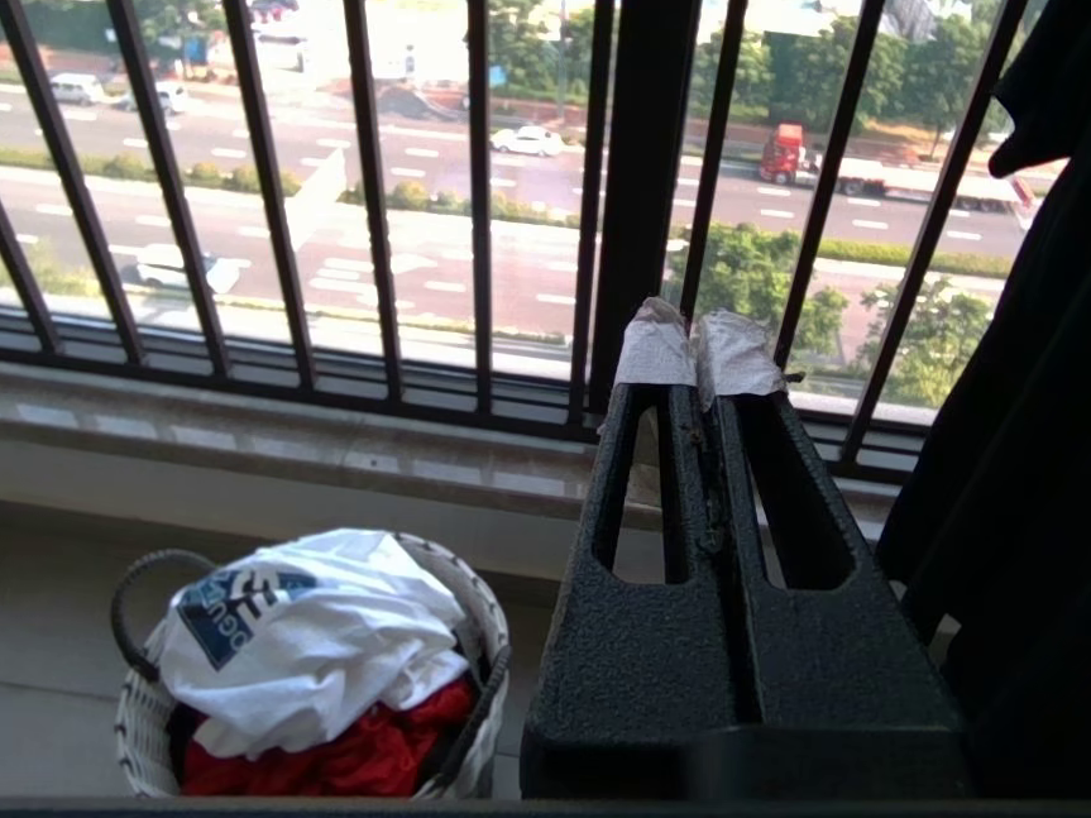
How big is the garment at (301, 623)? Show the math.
Actual size ~ 19.6 cm
Opposite edges: (271, 548), (344, 729)
Apparent size = sqrt((344 - 271)**2 + (729 - 548)**2) = 195 px
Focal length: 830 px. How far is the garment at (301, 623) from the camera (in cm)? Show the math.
Distance = focal length * actual size / apparent size = 830 * 19.6 / 195 = 83.4 cm
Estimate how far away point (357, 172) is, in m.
0.98
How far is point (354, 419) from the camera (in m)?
1.20
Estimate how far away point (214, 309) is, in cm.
111.4
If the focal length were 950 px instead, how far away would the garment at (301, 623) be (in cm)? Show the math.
Distance = focal length * actual size / apparent size = 950 * 19.6 / 195 = 95.5 cm
